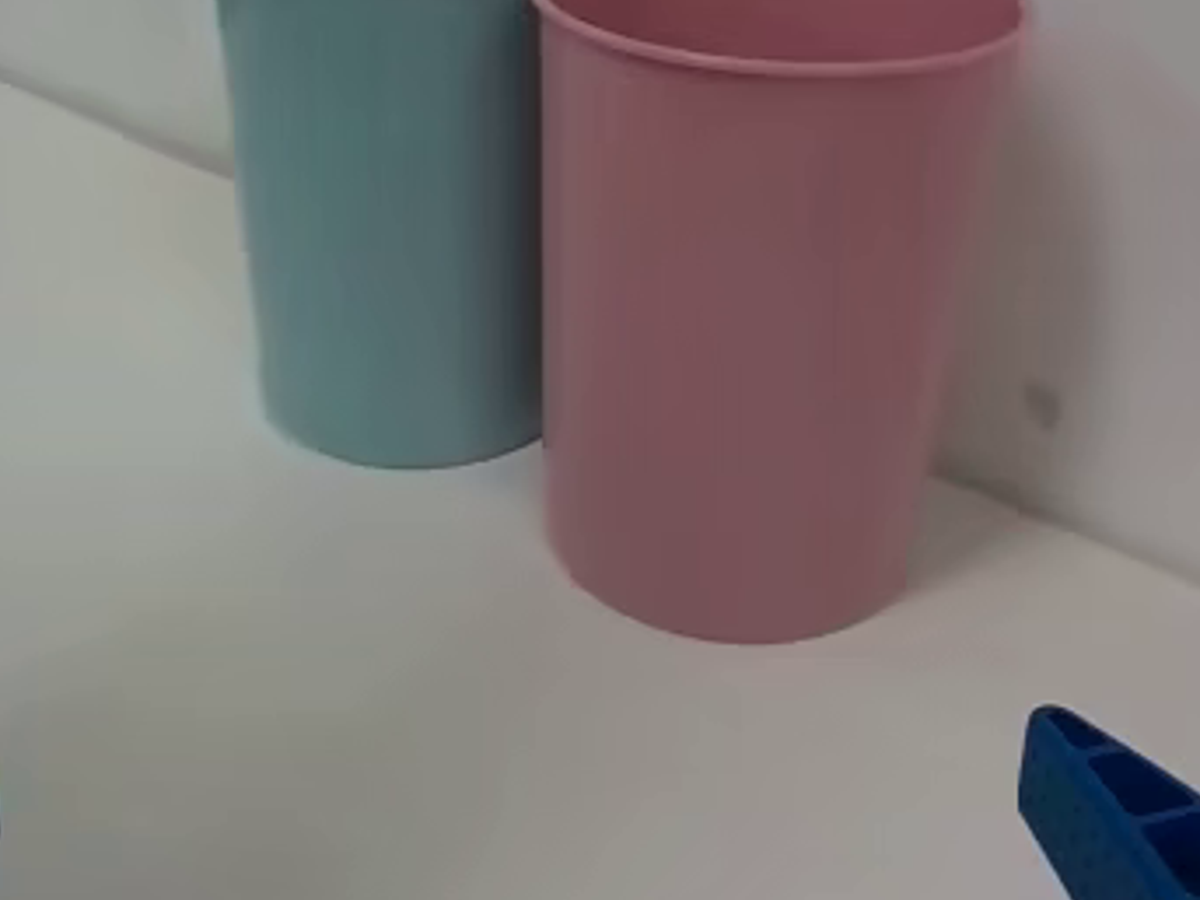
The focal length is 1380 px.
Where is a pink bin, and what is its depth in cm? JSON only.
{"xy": [757, 218], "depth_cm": 41.5}
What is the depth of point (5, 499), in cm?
57.9
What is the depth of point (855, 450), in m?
0.466
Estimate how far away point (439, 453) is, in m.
0.595
